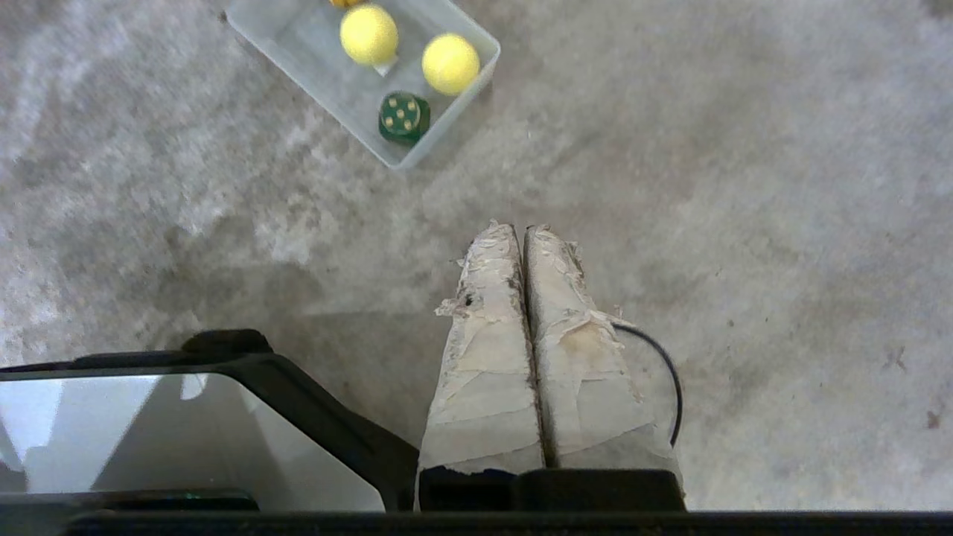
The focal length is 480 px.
Check whether the green die measures more than 8 centimetres from side to side. Return a boolean.
Answer:
false
The tennis ball @ column 451, row 58 — how wide is it in reality, in centimetres? Round it. Don't use digits.
Answer:
six centimetres
how far away is the green die @ column 402, row 117 from the tennis ball @ column 451, row 58
[centimetres] Round it. Don't use digits.
Answer:
nine centimetres
What's the z-distance of the tennis ball @ column 451, row 58 from the camera, in centimetres? Round it. Don't use digits.
Answer:
fifty-three centimetres
